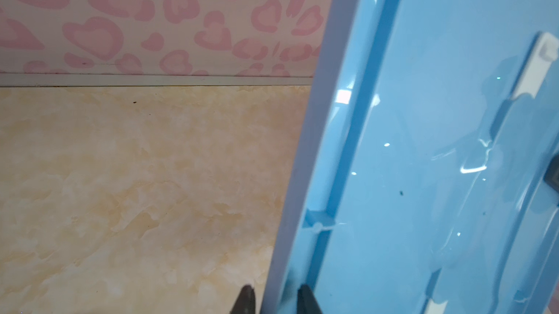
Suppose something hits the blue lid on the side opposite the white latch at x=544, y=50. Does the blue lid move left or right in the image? right
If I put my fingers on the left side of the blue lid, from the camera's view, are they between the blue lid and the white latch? no
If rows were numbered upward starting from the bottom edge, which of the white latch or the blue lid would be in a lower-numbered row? the blue lid
